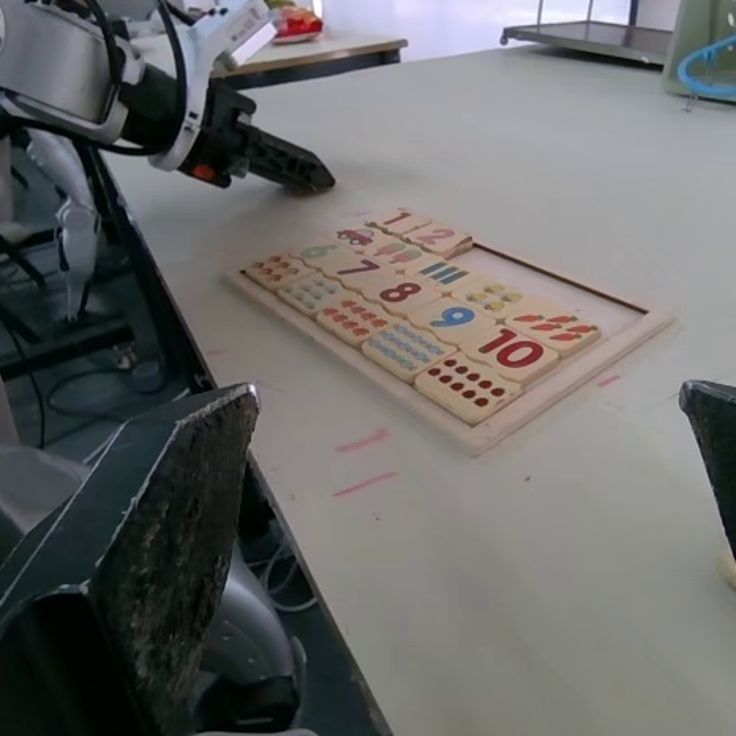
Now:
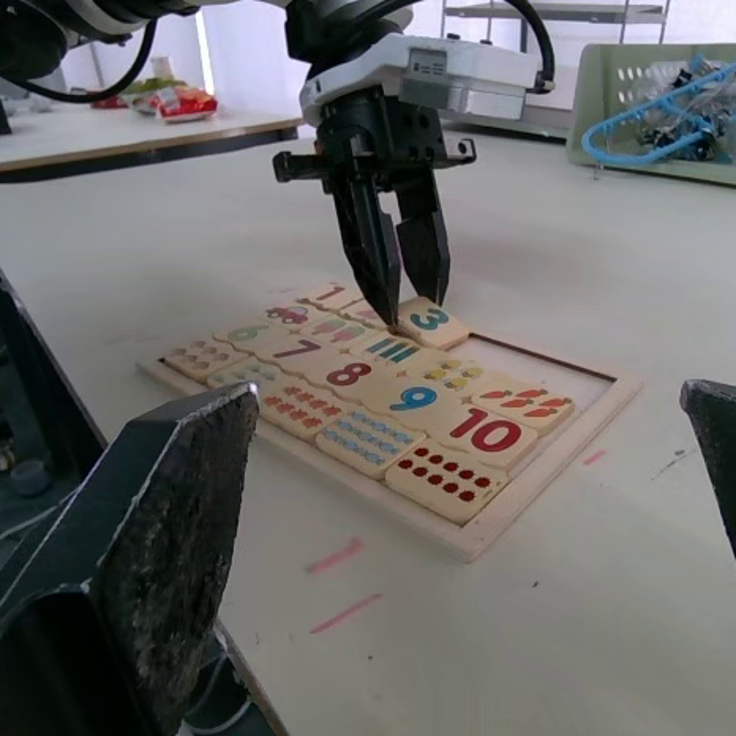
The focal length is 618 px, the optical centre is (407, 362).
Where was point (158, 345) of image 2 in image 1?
[242, 258]
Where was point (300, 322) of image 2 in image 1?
[366, 244]
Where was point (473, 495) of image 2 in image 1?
[486, 401]
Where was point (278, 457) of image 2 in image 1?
[328, 358]
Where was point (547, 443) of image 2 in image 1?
[566, 363]
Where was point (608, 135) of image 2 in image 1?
[709, 62]
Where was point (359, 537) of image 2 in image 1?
[385, 428]
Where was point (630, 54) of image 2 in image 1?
out of view
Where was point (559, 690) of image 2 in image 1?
[524, 558]
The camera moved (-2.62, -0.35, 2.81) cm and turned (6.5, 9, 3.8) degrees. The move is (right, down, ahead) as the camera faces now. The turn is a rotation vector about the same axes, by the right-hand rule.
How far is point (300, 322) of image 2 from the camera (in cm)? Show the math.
Same point in image 1: (366, 244)
Lens distortion: small
With the camera's turn undone = (366, 244) rotated by (-6.5, -9, -3.8) degrees = (262, 320)
Disparity in x = 262 − 300 = -38 px
Pixels from centre = 262 − 407 = -145 px
Depth = (focal length × move right − pixels from centre × move ahead) ÷ disparity = (618 × (-2.62) − (-145) × 2.81) ÷ (-38) = (-1619.16 − (-407.45)) ÷ (-38) = -1211.71 ÷ (-38) = 31.9 cm
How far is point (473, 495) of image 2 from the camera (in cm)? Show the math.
Same point in image 1: (486, 401)
Lens distortion: small
With the camera's turn undone = (486, 401) rotated by (-6.5, -9, -3.8) degrees = (394, 470)
Disparity in x = 394 − 473 = -79 px
Pixels from centre = 394 − 407 = -13 px
Depth = (focal length × move right − pixels from centre × move ahead) ÷ disparity = (618 × (-2.62) − (-13) × 2.81) ÷ (-79) = (-1619.16 − (-36.53)) ÷ (-79) = -1582.63 ÷ (-79) = 20.0 cm
